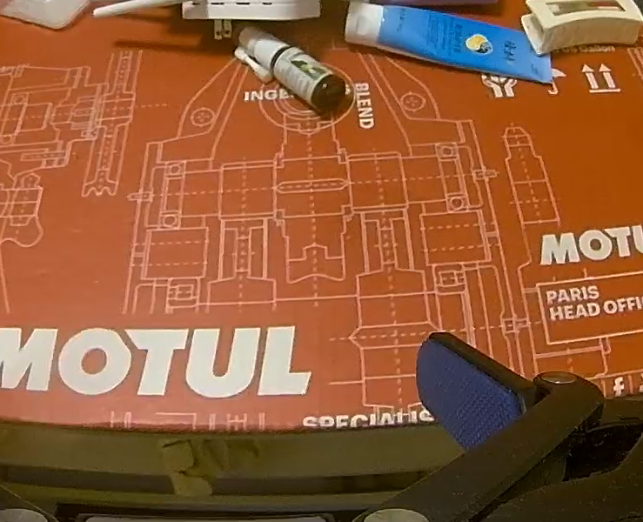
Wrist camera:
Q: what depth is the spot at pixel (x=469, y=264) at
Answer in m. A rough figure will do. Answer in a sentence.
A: The spot at pixel (x=469, y=264) appears at a camera distance of 0.34 m.
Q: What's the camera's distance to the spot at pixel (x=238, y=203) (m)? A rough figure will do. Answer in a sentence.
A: From the lens, the spot at pixel (x=238, y=203) is about 0.36 m away.
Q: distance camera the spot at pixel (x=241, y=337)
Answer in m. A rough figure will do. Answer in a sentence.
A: The distance between the camera and the spot at pixel (x=241, y=337) comes out to 0.32 m.
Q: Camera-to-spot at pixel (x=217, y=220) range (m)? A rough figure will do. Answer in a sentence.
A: Along the camera's viewing axis, the spot at pixel (x=217, y=220) is 0.36 m out.
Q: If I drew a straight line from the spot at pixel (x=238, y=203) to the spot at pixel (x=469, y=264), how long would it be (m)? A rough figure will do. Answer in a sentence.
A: From the spot at pixel (x=238, y=203) to the spot at pixel (x=469, y=264) it is 0.13 m.
